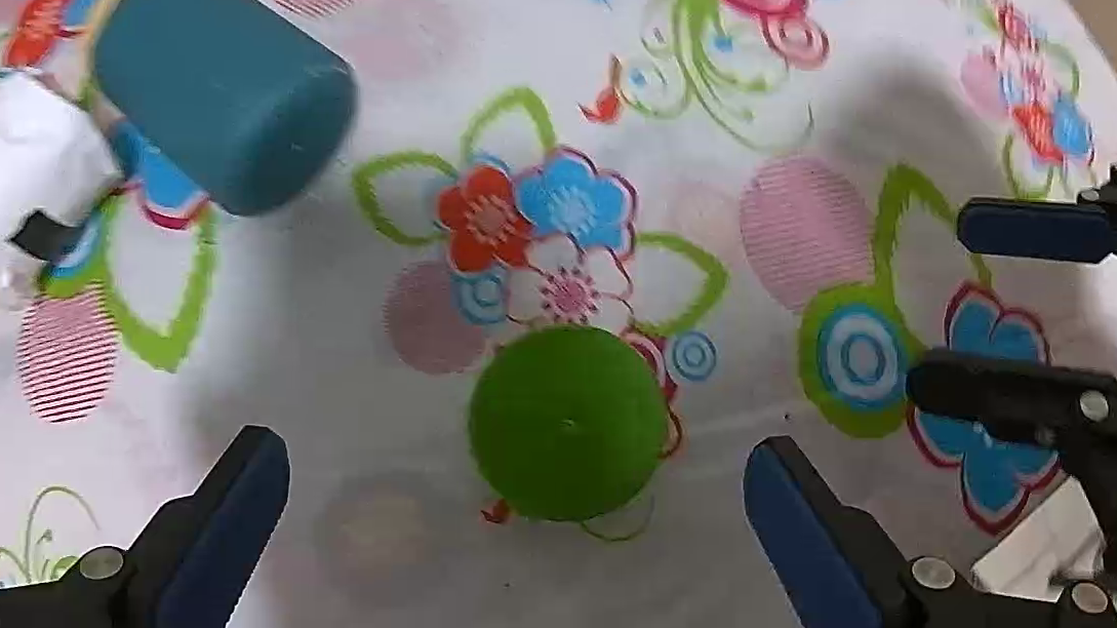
(1) the green cup at column 563, row 419, width
A: 10.7 inches
B: 6.1 inches
C: 1.9 inches
D: 3.4 inches
Solution: C
(2) Length of the straight line joining the teal cup at column 225, row 85 and the green cup at column 563, row 419?
A: 10.6 inches
B: 5.6 inches
C: 20.2 inches
D: 2.9 inches
Solution: B
(3) Which one is closer up, the green cup at column 563, row 419 or the teal cup at column 225, row 85?
A: the green cup
B: the teal cup
Solution: A
